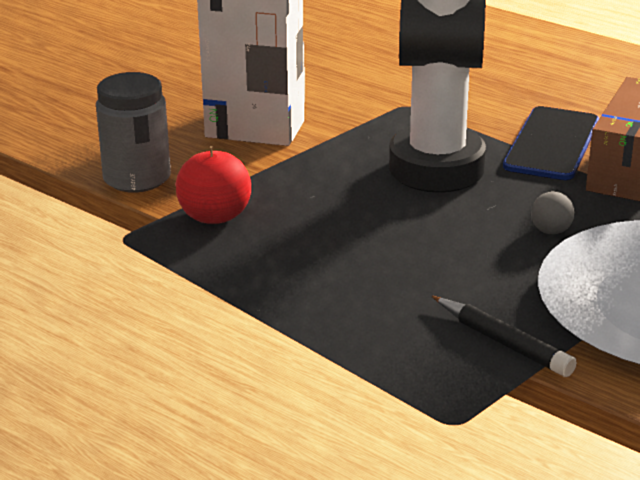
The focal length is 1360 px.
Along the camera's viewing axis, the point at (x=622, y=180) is 1.36 m out.
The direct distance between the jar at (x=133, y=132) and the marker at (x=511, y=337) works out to 0.44 m.
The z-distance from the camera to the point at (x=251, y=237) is 1.31 m.
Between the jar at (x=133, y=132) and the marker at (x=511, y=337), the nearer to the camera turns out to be the marker.
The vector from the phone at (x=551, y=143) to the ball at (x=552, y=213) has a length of 0.19 m.
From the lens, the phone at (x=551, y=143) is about 1.45 m away.
